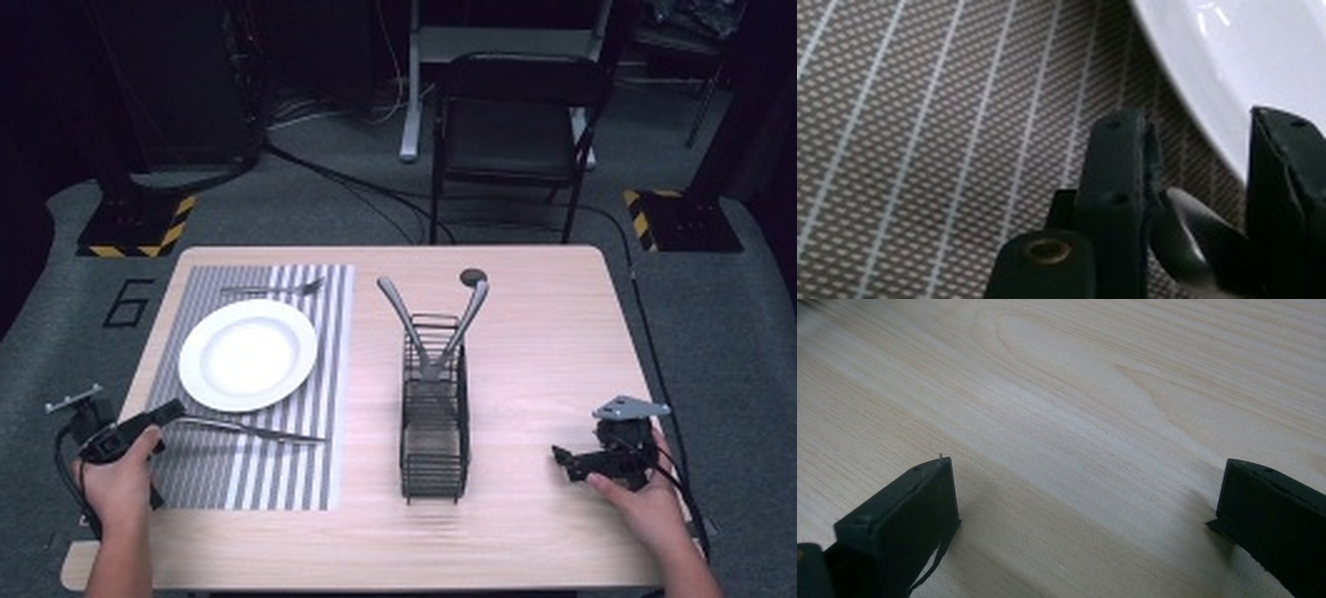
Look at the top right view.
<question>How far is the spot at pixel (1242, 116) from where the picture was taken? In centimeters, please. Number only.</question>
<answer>15.7</answer>
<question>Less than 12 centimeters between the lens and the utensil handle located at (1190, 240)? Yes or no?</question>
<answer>Yes.</answer>
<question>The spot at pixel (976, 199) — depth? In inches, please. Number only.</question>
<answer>5.4</answer>
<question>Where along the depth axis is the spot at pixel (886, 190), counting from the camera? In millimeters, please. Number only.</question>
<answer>128</answer>
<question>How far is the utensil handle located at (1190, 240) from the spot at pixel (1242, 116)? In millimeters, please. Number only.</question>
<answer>77</answer>
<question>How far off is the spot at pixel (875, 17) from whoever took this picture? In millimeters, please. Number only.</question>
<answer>139</answer>
